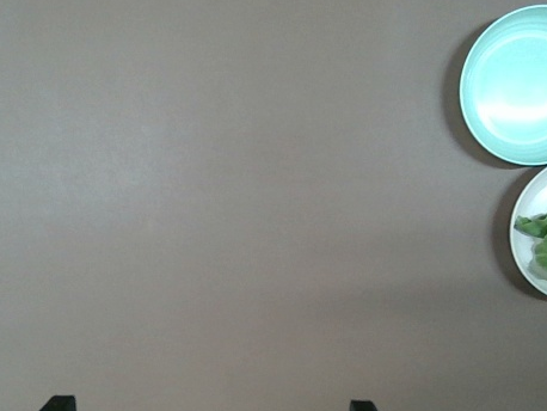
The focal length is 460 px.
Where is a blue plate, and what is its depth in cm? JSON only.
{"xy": [538, 86], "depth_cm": 60.7}
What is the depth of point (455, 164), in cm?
62.5
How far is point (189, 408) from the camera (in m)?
0.67
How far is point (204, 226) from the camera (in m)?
0.64
